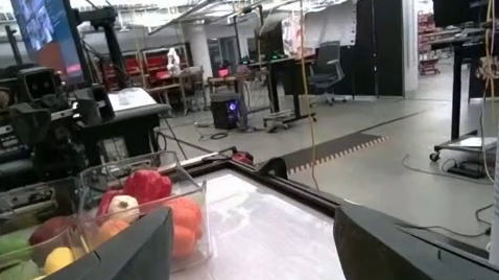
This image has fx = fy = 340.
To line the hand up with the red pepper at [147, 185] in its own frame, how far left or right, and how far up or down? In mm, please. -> left 124 millimeters, down 156 millimeters
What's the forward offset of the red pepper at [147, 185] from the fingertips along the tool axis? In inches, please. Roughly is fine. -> approximately 15 inches
